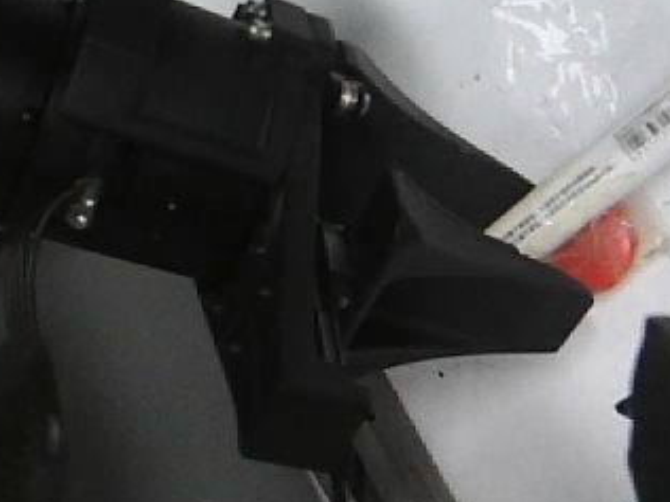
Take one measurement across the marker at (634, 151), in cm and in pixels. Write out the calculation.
Actual size: about 1.5 cm
Edges: (617, 129), (653, 174)
Size in the image = sqrt((653 - 617)^2 + (174 - 129)^2) = 58 px
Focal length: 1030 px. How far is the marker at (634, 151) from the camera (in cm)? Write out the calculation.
Depth = focal length * actual size / size in the image = 1030 * 1.5 / 58 = 26.6 cm
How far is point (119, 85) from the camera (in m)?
0.210
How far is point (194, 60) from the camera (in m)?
0.220
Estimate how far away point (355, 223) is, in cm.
23.8
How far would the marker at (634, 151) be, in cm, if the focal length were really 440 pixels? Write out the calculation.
Depth = focal length * actual size / size in the image = 440 * 1.5 / 58 = 11.4 cm
